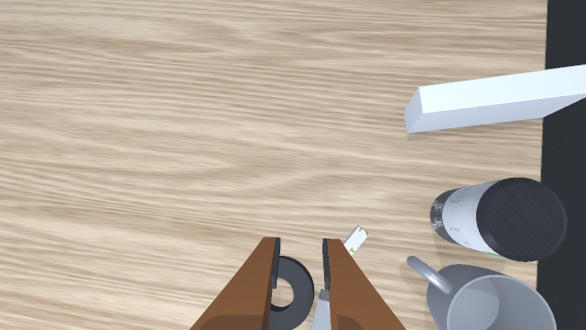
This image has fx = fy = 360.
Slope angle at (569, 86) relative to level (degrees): 0
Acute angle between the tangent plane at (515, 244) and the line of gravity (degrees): 90
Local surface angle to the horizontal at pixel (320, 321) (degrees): 0
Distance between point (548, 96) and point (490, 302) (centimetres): 19.1
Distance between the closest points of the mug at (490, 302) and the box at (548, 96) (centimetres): 11.8
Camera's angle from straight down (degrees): 11
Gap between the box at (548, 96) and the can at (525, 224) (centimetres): 6.2
